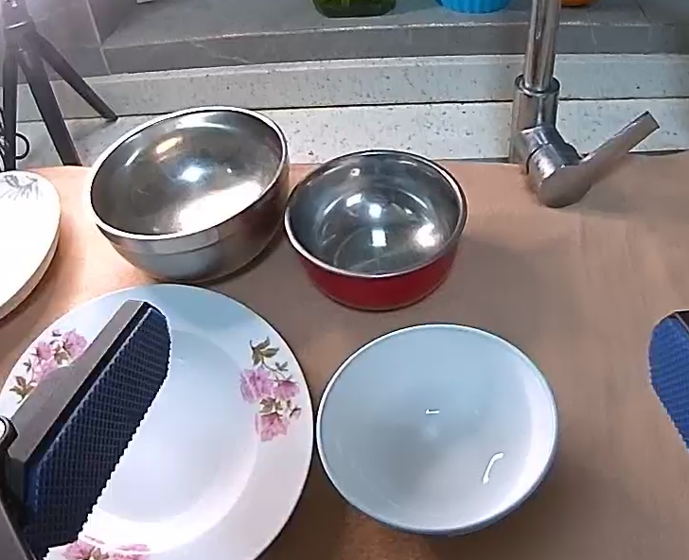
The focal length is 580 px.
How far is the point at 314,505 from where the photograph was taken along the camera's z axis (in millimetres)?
305

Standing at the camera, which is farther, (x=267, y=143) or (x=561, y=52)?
(x=561, y=52)

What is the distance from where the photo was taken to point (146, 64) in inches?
22.86

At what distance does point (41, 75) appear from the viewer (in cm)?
46.7

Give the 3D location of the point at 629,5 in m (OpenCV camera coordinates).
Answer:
(0.305, -0.283, 0.517)

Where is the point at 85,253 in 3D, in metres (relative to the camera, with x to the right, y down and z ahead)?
(-0.208, -0.012, 0.439)

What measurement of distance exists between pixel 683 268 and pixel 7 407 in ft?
1.509

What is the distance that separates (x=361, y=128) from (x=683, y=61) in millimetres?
353

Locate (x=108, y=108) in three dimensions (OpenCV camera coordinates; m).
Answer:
(-0.272, -0.181, 0.605)

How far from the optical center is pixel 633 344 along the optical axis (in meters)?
0.338

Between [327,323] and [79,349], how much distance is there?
0.165 meters

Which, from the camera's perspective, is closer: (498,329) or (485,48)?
(498,329)

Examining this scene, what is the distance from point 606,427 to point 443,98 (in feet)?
1.247

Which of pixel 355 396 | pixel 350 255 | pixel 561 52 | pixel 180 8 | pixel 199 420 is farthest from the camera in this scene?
pixel 180 8

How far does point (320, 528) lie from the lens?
297 mm

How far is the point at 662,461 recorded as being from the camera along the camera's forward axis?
29.1 cm

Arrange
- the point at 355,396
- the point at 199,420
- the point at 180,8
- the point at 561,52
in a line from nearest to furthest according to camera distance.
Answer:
the point at 355,396
the point at 199,420
the point at 561,52
the point at 180,8

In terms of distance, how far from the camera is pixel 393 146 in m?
0.540

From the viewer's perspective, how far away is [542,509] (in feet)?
0.946

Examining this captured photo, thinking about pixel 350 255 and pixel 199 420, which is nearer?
pixel 199 420

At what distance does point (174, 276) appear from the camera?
0.373 meters

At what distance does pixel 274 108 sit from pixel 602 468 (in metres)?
0.470

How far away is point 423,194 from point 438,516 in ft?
0.696
